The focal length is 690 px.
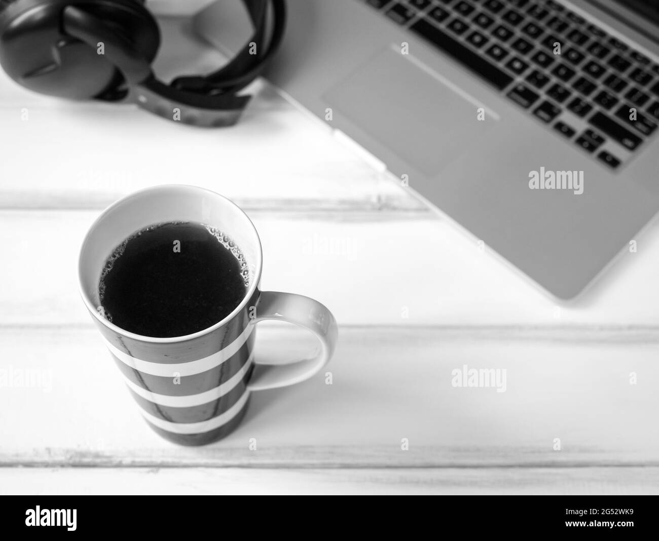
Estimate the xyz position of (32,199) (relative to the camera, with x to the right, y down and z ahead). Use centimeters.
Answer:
(-27, -7, 64)

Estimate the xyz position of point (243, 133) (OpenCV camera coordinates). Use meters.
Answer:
(-0.09, -0.13, 0.68)

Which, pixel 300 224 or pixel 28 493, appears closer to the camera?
pixel 28 493

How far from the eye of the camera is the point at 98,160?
0.66 metres

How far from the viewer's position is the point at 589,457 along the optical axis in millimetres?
541

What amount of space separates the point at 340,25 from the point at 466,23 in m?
0.13

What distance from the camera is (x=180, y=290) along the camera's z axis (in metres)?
0.44

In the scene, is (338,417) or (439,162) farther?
(439,162)

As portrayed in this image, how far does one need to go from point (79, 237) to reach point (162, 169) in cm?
10

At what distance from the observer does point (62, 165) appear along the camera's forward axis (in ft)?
2.14

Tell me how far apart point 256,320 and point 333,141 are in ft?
0.98

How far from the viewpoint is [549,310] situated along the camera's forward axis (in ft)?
1.96

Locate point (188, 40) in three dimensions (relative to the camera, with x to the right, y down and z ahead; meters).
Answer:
(-0.15, -0.24, 0.73)

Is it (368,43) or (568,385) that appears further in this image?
(368,43)

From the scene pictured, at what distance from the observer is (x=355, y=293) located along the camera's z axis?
1.98 feet

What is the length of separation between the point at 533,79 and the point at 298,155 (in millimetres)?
252

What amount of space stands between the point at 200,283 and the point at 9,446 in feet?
0.72

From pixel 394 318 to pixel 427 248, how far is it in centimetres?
8

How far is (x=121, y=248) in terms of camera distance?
445 millimetres

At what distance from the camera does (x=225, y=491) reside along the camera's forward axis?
0.52 meters

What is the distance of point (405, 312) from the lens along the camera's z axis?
1.96ft
